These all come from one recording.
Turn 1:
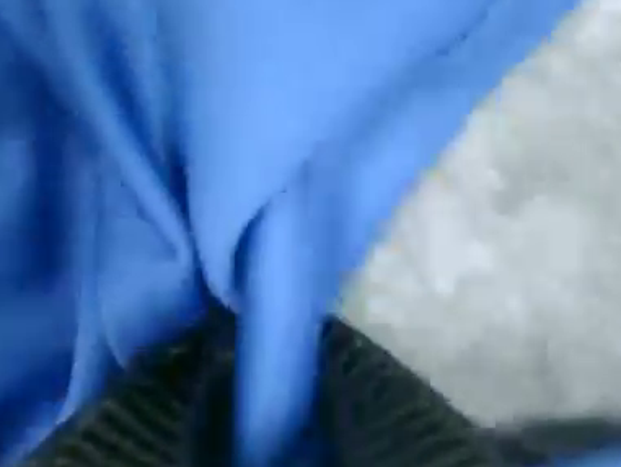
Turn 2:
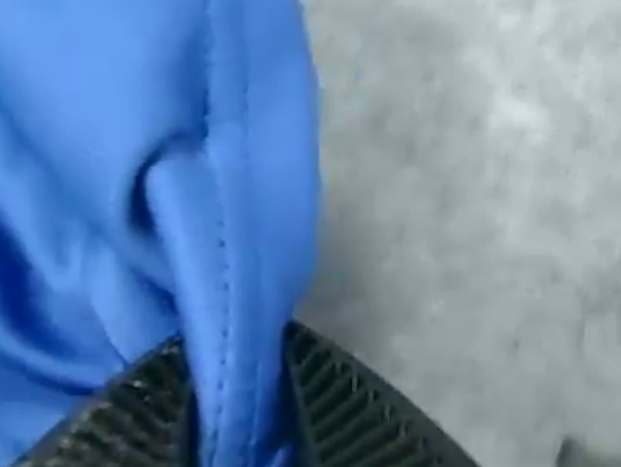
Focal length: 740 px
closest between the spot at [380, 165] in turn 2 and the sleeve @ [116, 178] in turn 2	the sleeve @ [116, 178] in turn 2
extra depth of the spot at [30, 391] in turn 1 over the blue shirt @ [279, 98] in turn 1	30 mm
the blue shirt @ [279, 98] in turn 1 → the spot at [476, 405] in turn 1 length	71 mm
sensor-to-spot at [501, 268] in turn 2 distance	197 mm
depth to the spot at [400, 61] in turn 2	200 mm
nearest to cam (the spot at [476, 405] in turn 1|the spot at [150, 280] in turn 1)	the spot at [150, 280] in turn 1
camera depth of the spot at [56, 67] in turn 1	106 mm
